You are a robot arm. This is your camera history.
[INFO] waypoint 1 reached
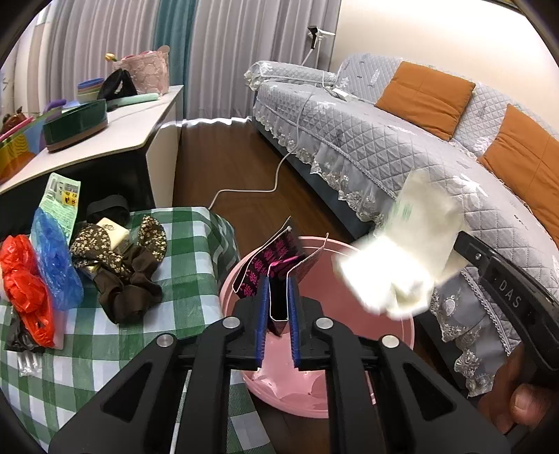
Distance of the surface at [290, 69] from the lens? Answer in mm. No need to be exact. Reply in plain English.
From where the picture was taken, the surface at [290, 69] is about 1294 mm away.
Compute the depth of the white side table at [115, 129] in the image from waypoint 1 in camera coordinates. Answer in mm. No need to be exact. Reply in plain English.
The white side table at [115, 129] in the image from waypoint 1 sits 261 mm from the camera.
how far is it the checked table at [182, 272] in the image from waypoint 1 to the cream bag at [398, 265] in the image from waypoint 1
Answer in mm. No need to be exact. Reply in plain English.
Straight-line distance, the checked table at [182, 272] in the image from waypoint 1 to the cream bag at [398, 265] in the image from waypoint 1: 208 mm.
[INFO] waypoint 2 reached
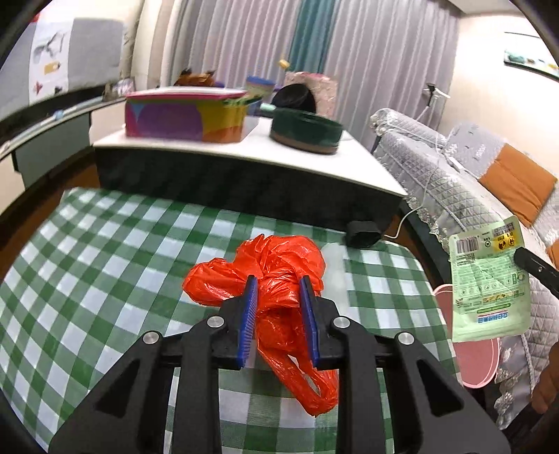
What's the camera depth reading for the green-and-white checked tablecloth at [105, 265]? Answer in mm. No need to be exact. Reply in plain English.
The distance between the lens and the green-and-white checked tablecloth at [105, 265] is 209 mm.
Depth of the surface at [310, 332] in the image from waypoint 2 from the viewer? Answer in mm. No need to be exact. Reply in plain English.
The picture puts the surface at [310, 332] in the image from waypoint 2 at a depth of 74 mm.
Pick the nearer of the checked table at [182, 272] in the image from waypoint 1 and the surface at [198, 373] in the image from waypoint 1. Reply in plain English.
Of the checked table at [182, 272] in the image from waypoint 1 and the surface at [198, 373] in the image from waypoint 1, the lower depth value goes to the surface at [198, 373] in the image from waypoint 1.
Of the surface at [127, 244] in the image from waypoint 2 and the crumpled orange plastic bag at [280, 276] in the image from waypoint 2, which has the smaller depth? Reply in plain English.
Between the surface at [127, 244] in the image from waypoint 2 and the crumpled orange plastic bag at [280, 276] in the image from waypoint 2, the one that comes first in depth is the crumpled orange plastic bag at [280, 276] in the image from waypoint 2.
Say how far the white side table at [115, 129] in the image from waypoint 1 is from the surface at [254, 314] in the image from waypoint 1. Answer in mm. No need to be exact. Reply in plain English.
The distance from the white side table at [115, 129] in the image from waypoint 1 to the surface at [254, 314] in the image from waypoint 1 is 384 mm.
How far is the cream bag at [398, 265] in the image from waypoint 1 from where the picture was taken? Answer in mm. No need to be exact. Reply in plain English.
The distance between the lens and the cream bag at [398, 265] in the image from waypoint 1 is 163 mm.
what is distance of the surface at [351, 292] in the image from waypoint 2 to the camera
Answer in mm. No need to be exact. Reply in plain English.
Measured from the camera, the surface at [351, 292] in the image from waypoint 2 is 264 mm away.
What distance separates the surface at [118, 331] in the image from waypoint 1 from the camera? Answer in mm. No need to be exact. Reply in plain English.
The estimated depth of the surface at [118, 331] in the image from waypoint 1 from the camera is 139 mm.
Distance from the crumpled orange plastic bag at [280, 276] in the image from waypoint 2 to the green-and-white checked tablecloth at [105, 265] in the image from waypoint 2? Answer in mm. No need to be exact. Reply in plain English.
The direct distance between the green-and-white checked tablecloth at [105, 265] in the image from waypoint 2 and the crumpled orange plastic bag at [280, 276] in the image from waypoint 2 works out to 242 mm.
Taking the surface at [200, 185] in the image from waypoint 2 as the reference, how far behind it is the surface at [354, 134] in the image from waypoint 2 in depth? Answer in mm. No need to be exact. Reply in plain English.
Subtracting the depth of the surface at [200, 185] in the image from waypoint 2 from that of the surface at [354, 134] in the image from waypoint 2 gives 1618 mm.
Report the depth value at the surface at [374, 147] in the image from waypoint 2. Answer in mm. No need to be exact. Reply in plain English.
Looking through the camera, the surface at [374, 147] in the image from waypoint 2 is about 1555 mm away.
